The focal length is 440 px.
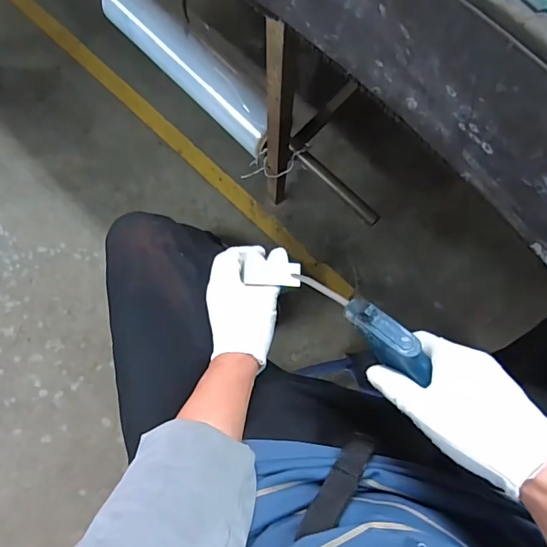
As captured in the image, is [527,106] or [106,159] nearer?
[527,106]

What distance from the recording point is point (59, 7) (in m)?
0.990

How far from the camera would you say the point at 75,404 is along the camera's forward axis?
0.945 m

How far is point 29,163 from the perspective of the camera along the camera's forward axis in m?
0.970

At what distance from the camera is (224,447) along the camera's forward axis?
348 millimetres

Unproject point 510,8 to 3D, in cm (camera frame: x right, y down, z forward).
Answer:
(13.9, -15.6, 25.6)

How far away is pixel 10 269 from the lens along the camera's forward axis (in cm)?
95.3

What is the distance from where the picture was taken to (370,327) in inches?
13.63

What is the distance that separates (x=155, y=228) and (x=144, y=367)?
0.154 meters

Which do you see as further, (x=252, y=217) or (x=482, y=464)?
(x=252, y=217)

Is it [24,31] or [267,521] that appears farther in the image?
[24,31]

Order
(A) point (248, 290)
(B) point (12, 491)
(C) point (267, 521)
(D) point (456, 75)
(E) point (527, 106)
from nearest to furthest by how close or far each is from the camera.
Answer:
(E) point (527, 106) → (D) point (456, 75) → (C) point (267, 521) → (A) point (248, 290) → (B) point (12, 491)

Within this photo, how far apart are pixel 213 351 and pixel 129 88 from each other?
0.775 metres

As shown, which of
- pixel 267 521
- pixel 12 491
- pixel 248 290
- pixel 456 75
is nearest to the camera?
pixel 456 75

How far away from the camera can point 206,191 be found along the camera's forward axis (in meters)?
0.965

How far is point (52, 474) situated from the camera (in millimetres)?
922

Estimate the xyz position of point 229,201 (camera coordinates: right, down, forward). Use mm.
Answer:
(-97, -161, 972)

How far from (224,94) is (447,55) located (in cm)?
54.4

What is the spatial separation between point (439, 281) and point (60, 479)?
36.37 inches

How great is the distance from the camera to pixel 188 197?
0.969 metres

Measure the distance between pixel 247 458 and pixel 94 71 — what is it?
92.8cm

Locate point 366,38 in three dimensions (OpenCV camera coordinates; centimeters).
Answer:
(8.3, -20.8, 38.6)

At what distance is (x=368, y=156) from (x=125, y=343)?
691mm
